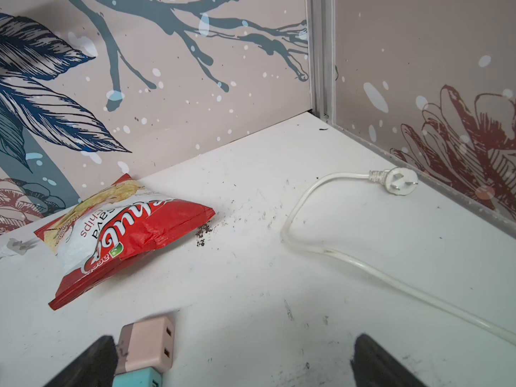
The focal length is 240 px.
lateral move to align with the loose pink charger at pixel (149, 343) ... left: 7.5 centimeters
TCP to the loose pink charger at pixel (149, 343) along tool axis ... 8.0 centimeters
